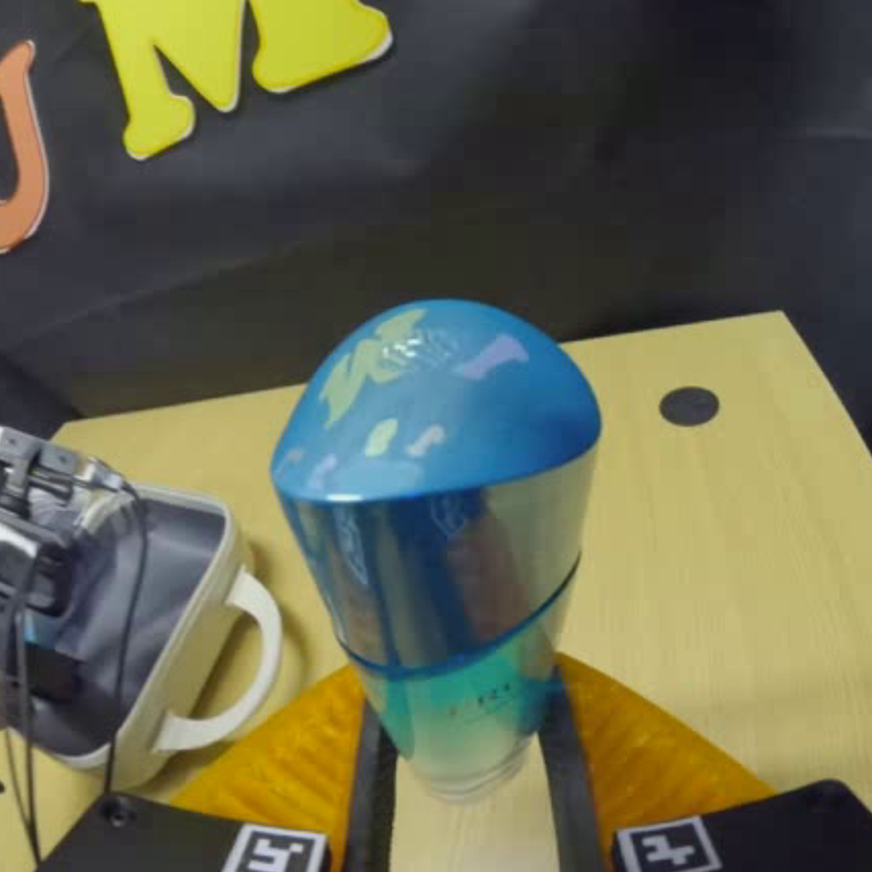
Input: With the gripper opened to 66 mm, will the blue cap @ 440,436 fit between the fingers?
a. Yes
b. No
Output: a
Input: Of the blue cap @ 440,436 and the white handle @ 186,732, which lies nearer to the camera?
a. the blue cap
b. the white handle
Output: a
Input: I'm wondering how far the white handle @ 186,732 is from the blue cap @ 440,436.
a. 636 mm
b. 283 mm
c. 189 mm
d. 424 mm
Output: d
